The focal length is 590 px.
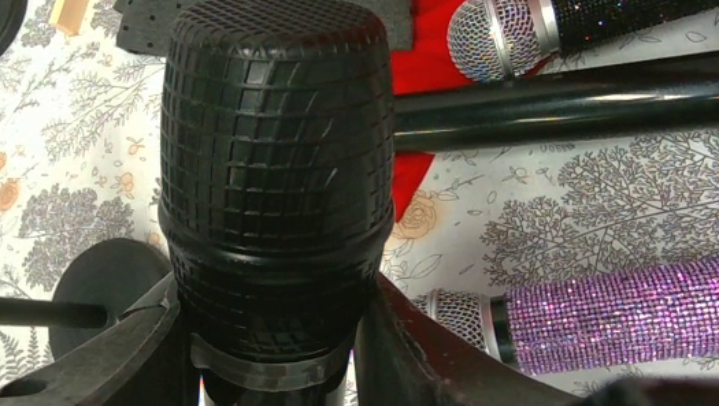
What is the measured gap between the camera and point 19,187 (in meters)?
0.486

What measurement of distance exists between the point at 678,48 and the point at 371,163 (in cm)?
28.5

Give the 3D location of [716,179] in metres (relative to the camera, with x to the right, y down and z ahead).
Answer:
(0.167, -0.011, 0.301)

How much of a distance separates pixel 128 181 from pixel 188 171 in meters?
0.380

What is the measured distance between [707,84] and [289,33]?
0.815 ft

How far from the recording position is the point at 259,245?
0.093 m

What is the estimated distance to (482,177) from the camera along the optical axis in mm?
342

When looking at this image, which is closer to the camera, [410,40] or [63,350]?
[410,40]

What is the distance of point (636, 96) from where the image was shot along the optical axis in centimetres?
28.4

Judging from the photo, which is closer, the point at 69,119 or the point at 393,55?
the point at 393,55

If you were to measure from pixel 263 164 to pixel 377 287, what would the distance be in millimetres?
47

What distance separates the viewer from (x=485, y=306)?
0.932 ft

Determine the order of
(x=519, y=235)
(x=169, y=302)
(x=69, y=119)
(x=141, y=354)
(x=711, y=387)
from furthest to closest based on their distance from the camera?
(x=69, y=119)
(x=519, y=235)
(x=169, y=302)
(x=141, y=354)
(x=711, y=387)

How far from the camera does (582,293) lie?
27.3 centimetres

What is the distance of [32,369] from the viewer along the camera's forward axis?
429 millimetres

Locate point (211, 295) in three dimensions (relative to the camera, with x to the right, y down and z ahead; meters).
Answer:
(-0.026, 0.016, 0.102)

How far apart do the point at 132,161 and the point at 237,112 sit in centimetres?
39.4

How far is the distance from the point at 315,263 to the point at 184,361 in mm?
33

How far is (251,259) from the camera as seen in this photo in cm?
9.4

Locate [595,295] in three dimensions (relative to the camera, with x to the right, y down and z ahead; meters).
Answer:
(0.101, 0.040, 0.271)

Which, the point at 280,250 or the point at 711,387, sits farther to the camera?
the point at 280,250

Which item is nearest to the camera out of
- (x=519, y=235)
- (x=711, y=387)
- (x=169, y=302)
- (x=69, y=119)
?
(x=711, y=387)

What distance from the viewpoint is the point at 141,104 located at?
1.492 ft
